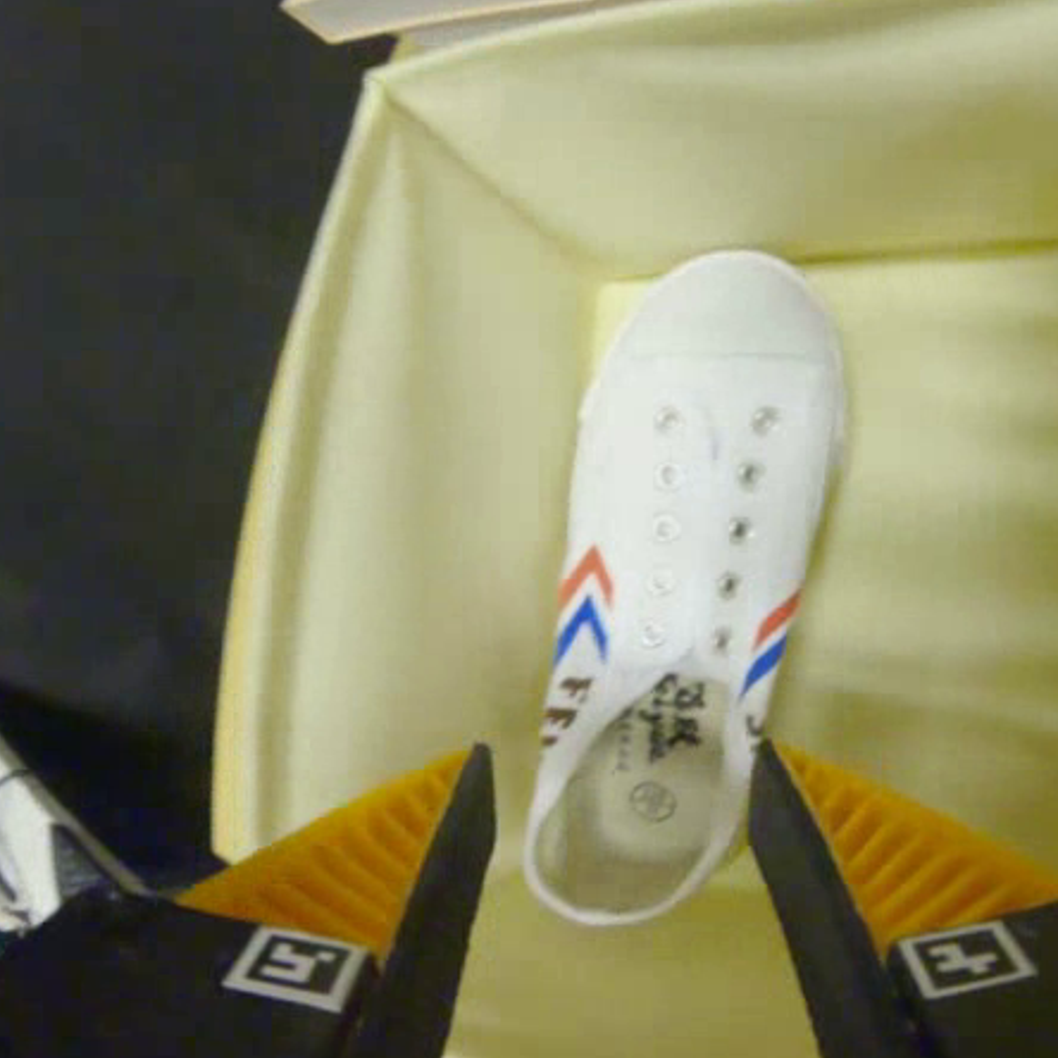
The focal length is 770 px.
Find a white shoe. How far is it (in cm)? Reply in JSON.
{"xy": [685, 554], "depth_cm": 24.1}
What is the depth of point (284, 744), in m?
0.155
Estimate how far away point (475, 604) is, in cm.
22.2
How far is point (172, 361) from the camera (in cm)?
64.3
